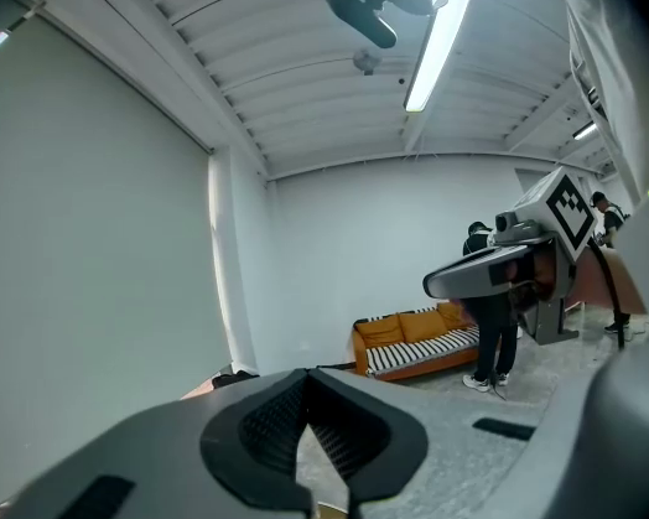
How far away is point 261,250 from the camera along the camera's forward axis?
6.589 ft

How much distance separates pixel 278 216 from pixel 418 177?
2162 millimetres

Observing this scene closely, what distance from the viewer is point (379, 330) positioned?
2165 mm

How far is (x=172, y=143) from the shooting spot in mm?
1039

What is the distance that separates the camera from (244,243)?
5.250ft

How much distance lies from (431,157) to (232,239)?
3.119m

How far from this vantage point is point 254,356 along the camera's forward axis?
4.372 ft

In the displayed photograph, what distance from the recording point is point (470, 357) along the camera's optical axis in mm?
1598

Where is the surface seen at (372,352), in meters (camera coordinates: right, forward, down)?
(0.551, 1.917, 1.027)

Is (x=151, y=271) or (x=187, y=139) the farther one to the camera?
(x=187, y=139)

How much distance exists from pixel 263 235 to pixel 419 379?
95.05 inches

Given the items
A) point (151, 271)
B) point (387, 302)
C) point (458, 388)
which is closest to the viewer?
point (151, 271)

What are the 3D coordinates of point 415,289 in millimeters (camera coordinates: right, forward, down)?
(1239, 2407, 384)

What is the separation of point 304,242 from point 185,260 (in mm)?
1653

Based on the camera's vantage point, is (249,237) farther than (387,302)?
No

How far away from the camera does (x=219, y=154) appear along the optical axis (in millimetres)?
1591

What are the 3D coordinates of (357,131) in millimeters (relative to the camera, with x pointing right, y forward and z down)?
(462, 2273, -1707)

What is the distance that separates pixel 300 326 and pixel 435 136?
3.444m

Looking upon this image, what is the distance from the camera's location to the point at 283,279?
98.33 inches

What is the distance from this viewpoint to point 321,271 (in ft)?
8.194

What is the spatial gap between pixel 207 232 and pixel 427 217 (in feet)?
8.965

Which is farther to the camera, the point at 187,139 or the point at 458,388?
the point at 458,388

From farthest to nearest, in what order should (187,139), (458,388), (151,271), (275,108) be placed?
(275,108)
(458,388)
(187,139)
(151,271)
